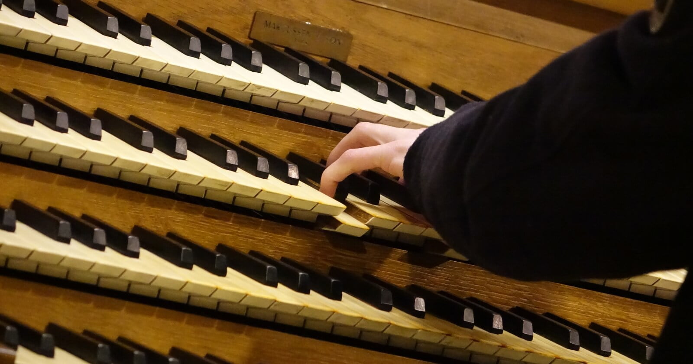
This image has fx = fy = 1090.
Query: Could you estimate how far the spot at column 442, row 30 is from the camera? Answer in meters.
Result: 0.87 m
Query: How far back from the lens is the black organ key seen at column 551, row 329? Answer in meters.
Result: 0.86 m
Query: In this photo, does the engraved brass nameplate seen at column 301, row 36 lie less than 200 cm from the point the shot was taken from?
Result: yes
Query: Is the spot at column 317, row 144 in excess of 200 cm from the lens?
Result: no
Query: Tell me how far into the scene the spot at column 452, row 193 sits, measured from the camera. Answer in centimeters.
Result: 65 cm
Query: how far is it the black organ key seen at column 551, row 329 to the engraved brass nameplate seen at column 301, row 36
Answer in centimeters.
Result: 30 cm
